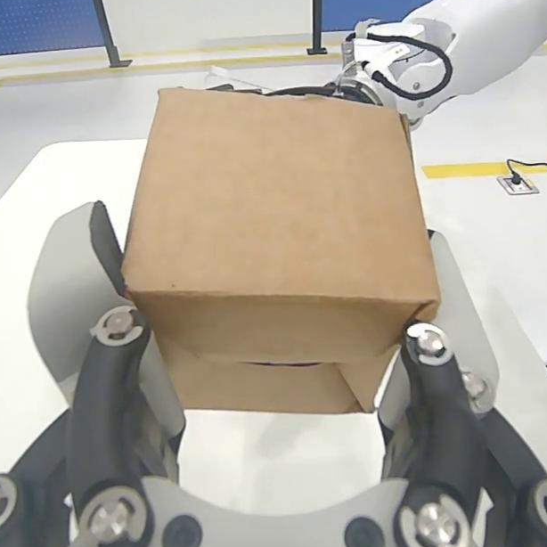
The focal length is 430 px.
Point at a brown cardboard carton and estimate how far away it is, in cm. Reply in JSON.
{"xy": [266, 162], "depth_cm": 11.8}
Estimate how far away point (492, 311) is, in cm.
41.4
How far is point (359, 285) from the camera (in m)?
0.096
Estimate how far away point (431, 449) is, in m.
0.073
